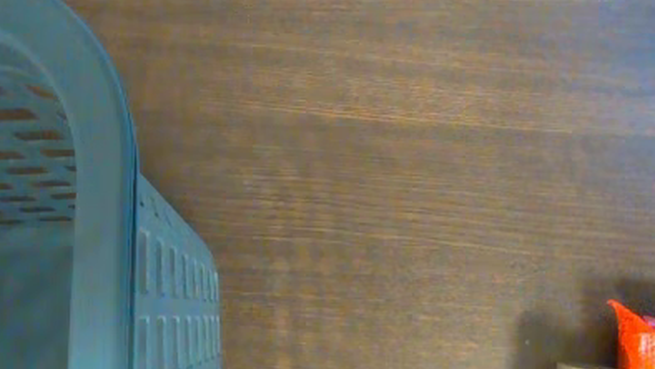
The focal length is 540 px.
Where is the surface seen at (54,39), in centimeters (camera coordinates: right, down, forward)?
(-8.7, -4.6, 18.2)

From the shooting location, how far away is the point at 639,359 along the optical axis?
360mm

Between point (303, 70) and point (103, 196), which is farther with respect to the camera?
point (303, 70)

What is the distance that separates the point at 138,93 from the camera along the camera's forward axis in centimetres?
48.3

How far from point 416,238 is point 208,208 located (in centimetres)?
17.2

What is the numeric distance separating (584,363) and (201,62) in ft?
1.32

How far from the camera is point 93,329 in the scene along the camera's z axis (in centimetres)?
16.0

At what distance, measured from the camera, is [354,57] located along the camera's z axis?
0.47 meters

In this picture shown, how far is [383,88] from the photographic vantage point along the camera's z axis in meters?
0.47

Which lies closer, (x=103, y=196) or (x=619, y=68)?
(x=103, y=196)

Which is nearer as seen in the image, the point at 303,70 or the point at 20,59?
the point at 20,59

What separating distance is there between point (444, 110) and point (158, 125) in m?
0.24

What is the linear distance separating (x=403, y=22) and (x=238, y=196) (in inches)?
8.17

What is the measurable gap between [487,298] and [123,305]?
1.047 feet

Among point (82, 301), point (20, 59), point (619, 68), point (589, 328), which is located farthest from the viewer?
point (619, 68)

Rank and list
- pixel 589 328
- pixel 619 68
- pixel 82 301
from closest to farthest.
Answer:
1. pixel 82 301
2. pixel 589 328
3. pixel 619 68

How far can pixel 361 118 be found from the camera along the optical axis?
1.511ft

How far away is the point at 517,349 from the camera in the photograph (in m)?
0.40

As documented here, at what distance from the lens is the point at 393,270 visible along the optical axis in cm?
42.7

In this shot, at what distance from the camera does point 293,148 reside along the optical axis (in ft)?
1.50

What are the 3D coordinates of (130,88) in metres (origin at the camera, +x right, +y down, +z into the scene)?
(-0.169, -0.082, 0.485)

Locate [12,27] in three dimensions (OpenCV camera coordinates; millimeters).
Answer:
(-102, -50, 185)

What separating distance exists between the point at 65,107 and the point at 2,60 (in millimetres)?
58
